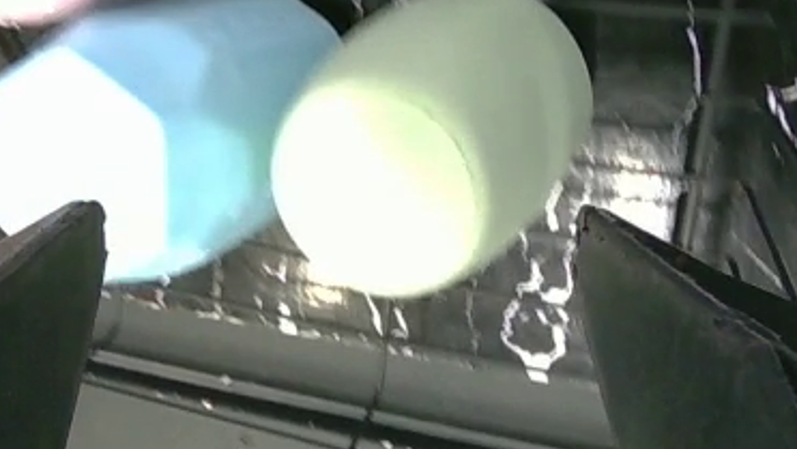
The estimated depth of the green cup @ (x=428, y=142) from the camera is 18.1cm.
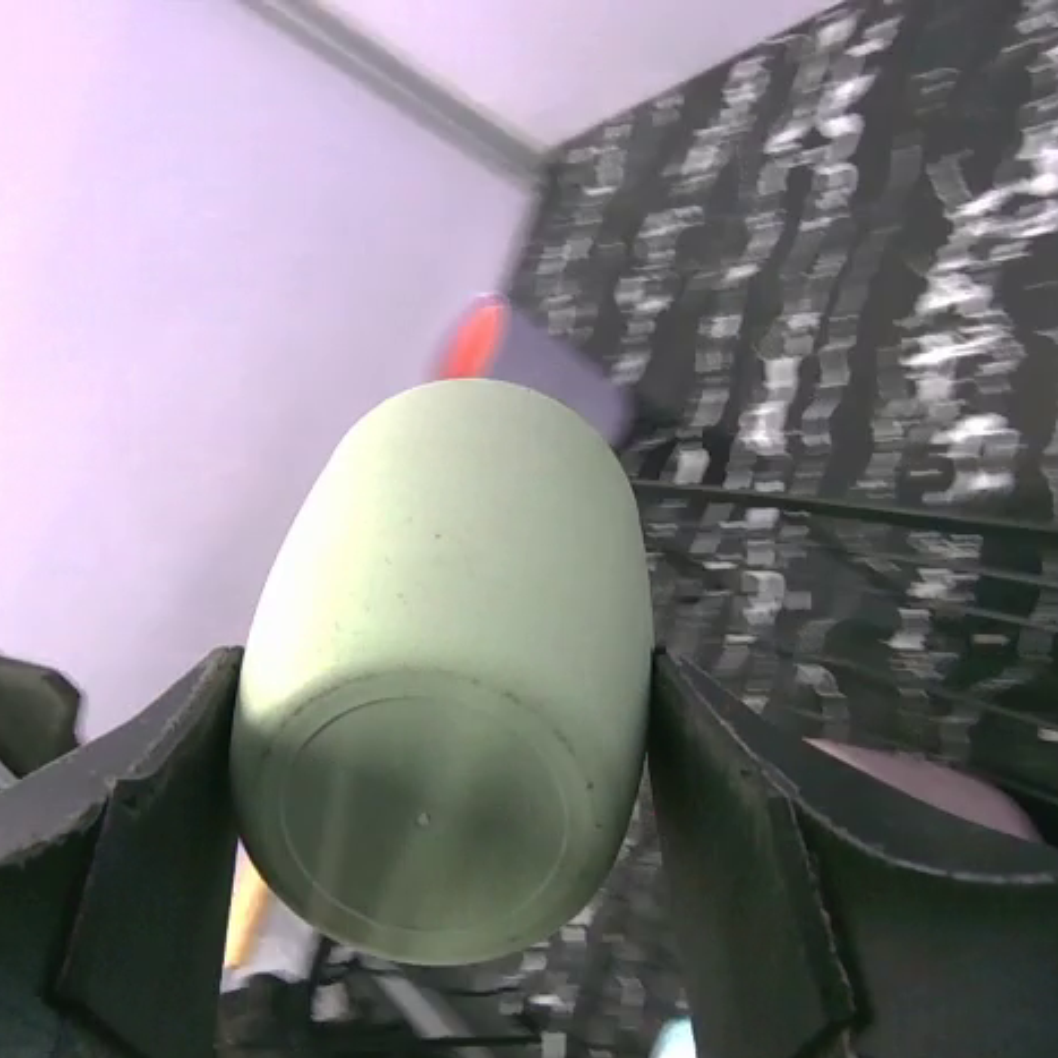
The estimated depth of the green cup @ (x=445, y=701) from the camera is 10.7cm.
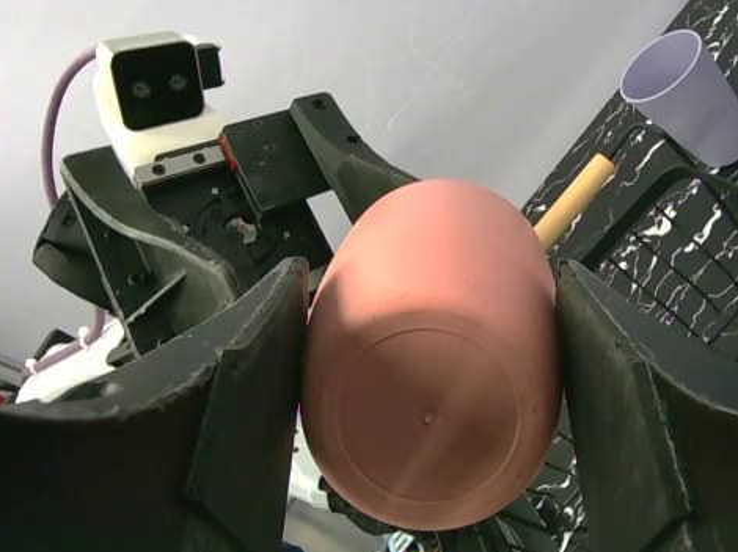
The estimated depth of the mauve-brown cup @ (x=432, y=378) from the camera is 11.7cm.
